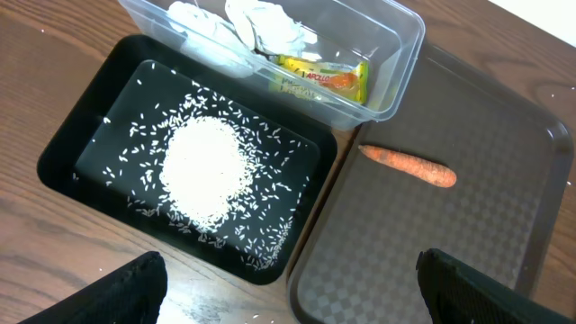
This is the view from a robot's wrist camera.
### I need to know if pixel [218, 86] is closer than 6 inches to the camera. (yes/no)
No.

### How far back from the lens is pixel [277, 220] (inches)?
About 13.8 inches.

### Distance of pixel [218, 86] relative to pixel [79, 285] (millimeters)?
About 269 millimeters.

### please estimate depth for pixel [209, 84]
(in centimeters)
About 35.7 centimeters.

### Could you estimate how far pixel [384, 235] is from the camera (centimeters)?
About 37.1 centimeters.

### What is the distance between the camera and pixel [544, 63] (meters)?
About 0.456 meters.

